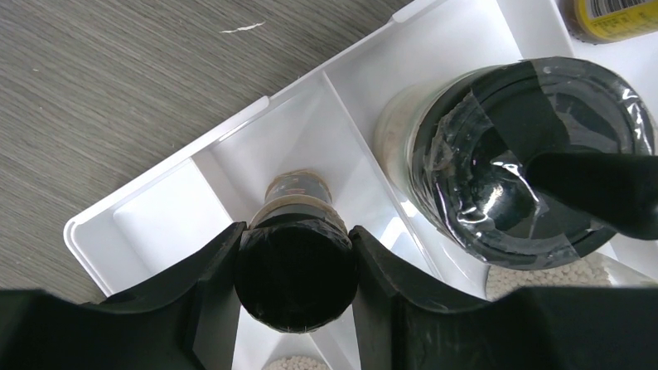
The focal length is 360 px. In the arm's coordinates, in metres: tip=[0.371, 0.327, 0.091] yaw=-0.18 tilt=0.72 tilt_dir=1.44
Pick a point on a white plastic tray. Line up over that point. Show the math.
White plastic tray: at (471, 26)
Where the gripper would land: (294, 231)
Offset right in the picture ~ 0.093 m
Offset up in the picture ~ 0.097 m
Picture right, in the arm's axes = (cos(yaw), sin(yaw)) = (cos(-0.18), sin(-0.18)) = (0.984, -0.179)
Picture up, in the arm's axes = (-sin(yaw), cos(yaw)) = (0.179, 0.984)
Move = offset right * picture right + offset up * picture up = 0.093 * (0.984, -0.179) + 0.097 * (0.179, 0.984) = (0.109, 0.079) m
Target = tip + move = (0.371, 0.327) + (0.109, 0.079) = (0.480, 0.406) m
Distance to move = sqrt(0.109**2 + 0.079**2) = 0.135 m
Lined up already (within 0.02 m)? 0.135 >= 0.02, so no
